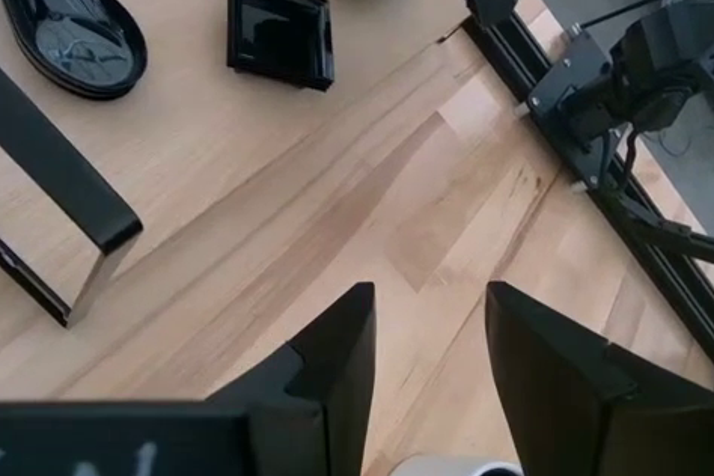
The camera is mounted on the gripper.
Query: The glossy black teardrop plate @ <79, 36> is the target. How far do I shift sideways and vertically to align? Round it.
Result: Left by 16 cm and up by 6 cm.
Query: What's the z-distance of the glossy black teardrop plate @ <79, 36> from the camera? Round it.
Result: Around 23 cm.
